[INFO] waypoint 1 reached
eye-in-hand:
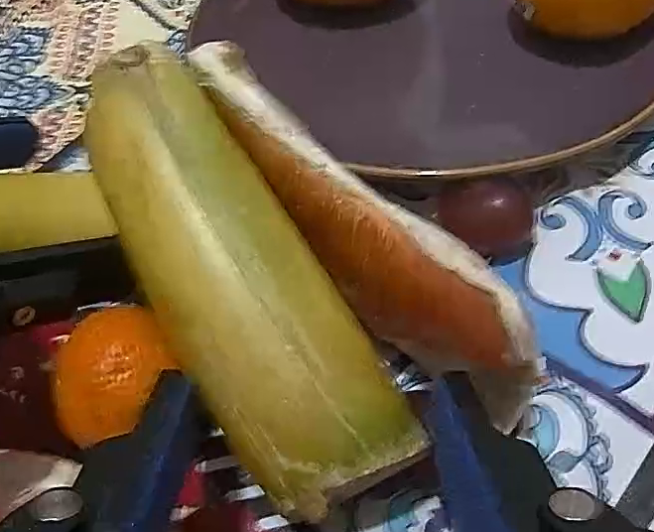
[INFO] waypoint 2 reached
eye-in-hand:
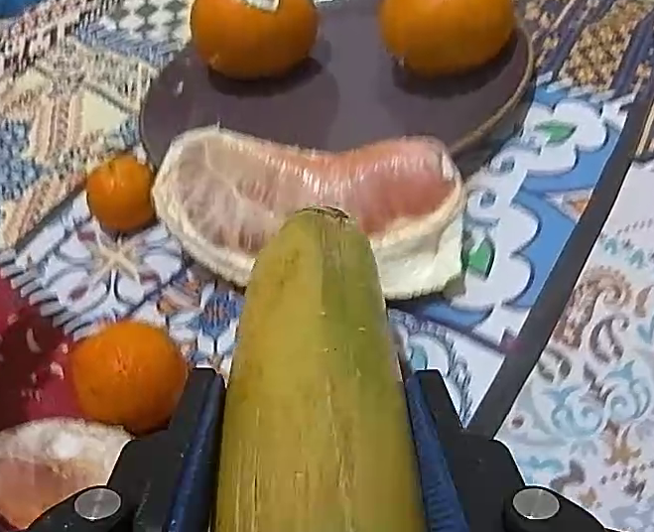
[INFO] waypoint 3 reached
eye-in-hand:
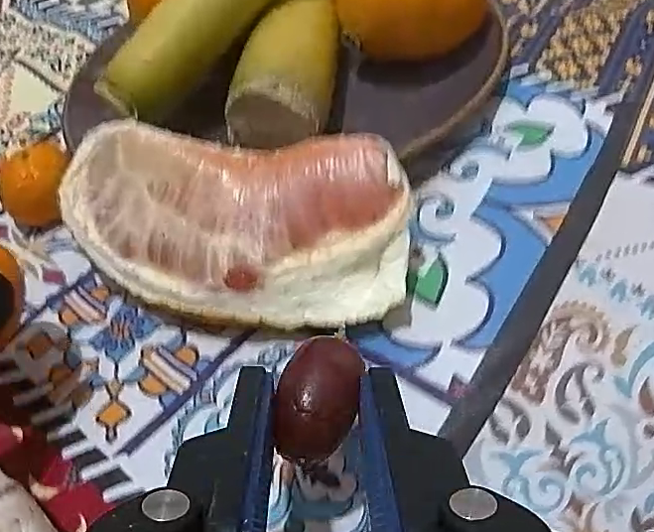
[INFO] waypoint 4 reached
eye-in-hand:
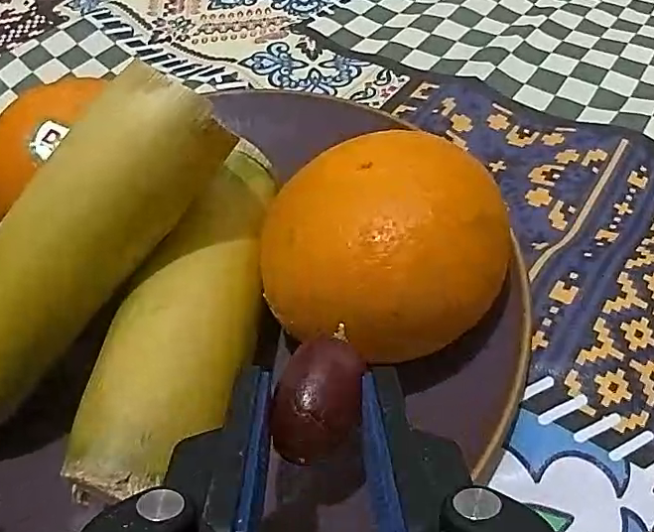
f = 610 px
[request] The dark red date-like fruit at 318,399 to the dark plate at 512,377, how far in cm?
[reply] 5.1
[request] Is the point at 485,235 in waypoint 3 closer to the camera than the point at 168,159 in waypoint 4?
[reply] nope
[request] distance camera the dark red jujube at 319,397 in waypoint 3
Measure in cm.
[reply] 12.0
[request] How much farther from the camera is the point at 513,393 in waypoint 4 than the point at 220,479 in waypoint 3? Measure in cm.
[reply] 4.7
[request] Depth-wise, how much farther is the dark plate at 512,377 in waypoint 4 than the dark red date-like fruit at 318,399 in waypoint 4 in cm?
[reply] 2.3
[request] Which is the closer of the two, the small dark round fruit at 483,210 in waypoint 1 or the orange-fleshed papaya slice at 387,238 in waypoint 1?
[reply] orange-fleshed papaya slice
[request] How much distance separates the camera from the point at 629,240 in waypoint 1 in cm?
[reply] 15.3
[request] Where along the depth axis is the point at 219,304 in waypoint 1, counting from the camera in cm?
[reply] 11.3
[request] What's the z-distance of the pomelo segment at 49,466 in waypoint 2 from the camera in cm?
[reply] 16.4
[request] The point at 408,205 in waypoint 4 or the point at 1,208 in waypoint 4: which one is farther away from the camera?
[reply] point at 1,208 in waypoint 4
